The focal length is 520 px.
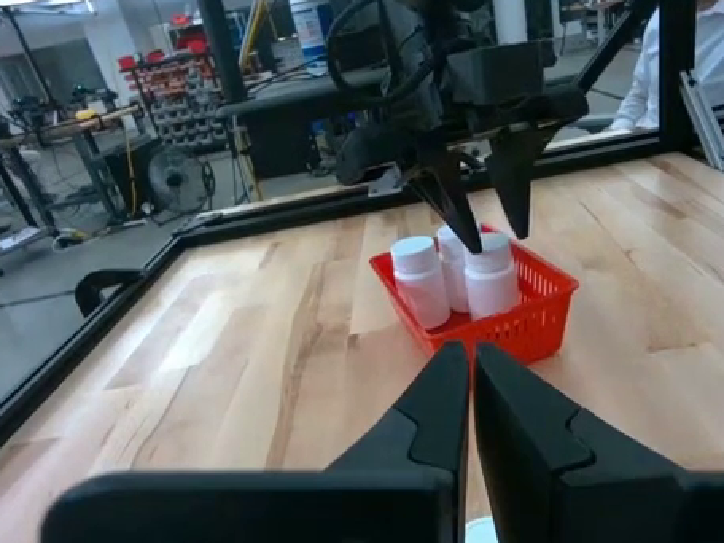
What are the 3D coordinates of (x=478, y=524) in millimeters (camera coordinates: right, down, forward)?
(60, 130, 258)

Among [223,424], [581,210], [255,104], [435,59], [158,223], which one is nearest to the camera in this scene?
[435,59]

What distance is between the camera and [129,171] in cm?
346.4

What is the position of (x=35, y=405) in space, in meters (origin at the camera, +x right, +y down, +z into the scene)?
(-0.277, 0.115, 0.473)

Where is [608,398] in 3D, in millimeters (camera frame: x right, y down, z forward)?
(154, 80, 306)

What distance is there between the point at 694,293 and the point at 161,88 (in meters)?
3.765

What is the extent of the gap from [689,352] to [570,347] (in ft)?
0.255

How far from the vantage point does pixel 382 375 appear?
38.8 cm

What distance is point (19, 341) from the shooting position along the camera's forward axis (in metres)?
2.414

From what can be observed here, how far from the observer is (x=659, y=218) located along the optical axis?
507mm

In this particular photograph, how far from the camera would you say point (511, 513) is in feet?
0.240

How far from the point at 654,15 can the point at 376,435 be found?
2.806ft

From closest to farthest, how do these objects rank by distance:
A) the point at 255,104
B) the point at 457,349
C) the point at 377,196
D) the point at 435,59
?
the point at 457,349, the point at 435,59, the point at 377,196, the point at 255,104

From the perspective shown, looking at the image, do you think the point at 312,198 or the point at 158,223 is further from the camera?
the point at 158,223

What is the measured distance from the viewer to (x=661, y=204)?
53.4cm

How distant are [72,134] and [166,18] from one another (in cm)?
108.3

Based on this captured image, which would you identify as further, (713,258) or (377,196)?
(377,196)

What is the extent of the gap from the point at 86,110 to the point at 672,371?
4.045 metres

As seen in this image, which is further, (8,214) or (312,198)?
(8,214)

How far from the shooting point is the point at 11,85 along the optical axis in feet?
12.243

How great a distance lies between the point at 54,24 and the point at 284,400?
4.268 meters

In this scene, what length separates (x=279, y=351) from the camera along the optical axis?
0.456 metres

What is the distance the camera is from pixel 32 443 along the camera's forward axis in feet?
1.381
